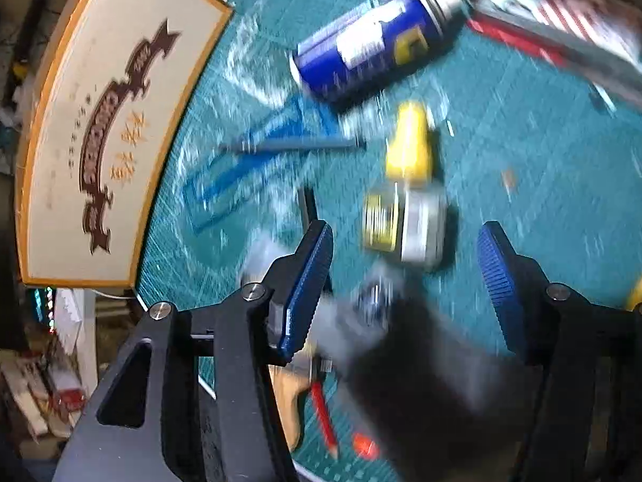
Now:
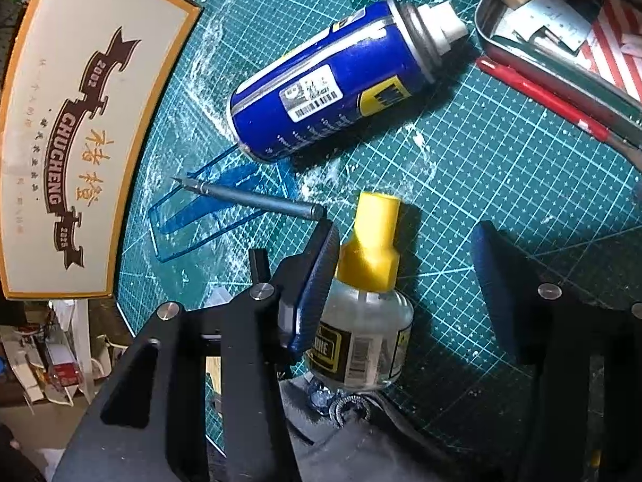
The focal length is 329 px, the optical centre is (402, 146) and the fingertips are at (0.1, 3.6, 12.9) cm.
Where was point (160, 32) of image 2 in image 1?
[199, 28]
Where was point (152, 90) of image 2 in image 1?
[188, 79]
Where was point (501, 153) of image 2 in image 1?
[492, 84]
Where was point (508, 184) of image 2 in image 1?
[501, 104]
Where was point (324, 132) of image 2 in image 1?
[367, 76]
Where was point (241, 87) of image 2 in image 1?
[301, 46]
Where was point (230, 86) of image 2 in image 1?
[269, 66]
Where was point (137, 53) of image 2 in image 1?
[179, 44]
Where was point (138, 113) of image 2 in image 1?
[174, 100]
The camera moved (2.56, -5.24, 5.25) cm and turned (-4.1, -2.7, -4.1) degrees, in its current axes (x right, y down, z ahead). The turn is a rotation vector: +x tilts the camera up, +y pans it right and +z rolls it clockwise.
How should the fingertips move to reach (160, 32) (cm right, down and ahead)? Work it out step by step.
Same point in image 1: (199, 28)
Lens distortion: too large to triangulate
Depth by eye ≈ 20.9 cm
Right of the camera ≈ -20.4 cm
Down from the camera ≈ -9.6 cm
Offset = (right, down, depth) − fingertips = (-20.4, -9.6, 20.9) − (0.1, 3.6, 12.9) = (-20.5, -13.2, 8.0) cm
Between the fingers? no
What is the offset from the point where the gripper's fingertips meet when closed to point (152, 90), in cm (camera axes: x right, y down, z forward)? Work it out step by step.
Same point in image 1: (188, 79)
Lens distortion: too large to triangulate
Depth by eye ≈ 22.5 cm
Right of the camera ≈ -22.2 cm
Down from the camera ≈ -4.9 cm
Offset = (right, down, depth) − fingertips = (-22.2, -4.9, 22.5) − (0.1, 3.6, 12.9) = (-22.3, -8.5, 9.6) cm
Between the fingers? no
